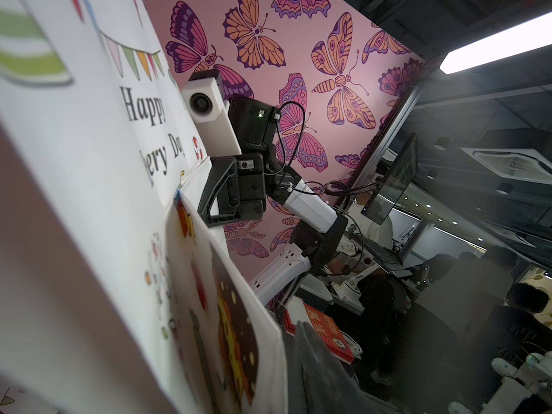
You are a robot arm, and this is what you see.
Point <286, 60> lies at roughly 697 millimeters from the camera.
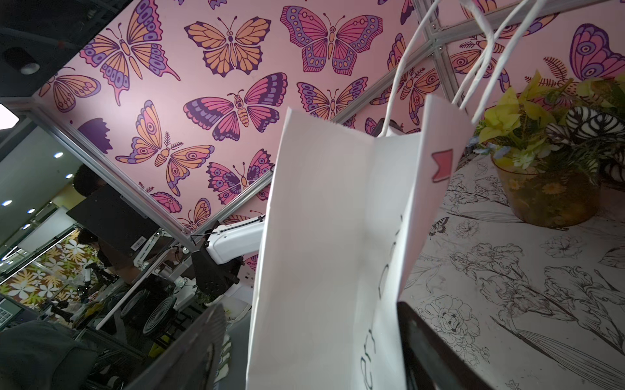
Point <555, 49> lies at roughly 448 millimeters from the camera.
